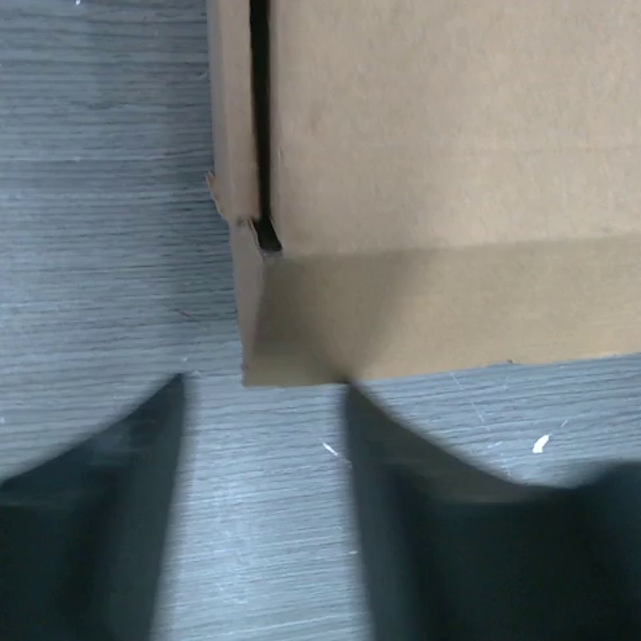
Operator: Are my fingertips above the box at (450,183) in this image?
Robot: No
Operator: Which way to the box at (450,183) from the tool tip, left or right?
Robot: Right
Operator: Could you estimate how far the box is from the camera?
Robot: About 10.1 cm
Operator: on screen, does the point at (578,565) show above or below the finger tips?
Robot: Below
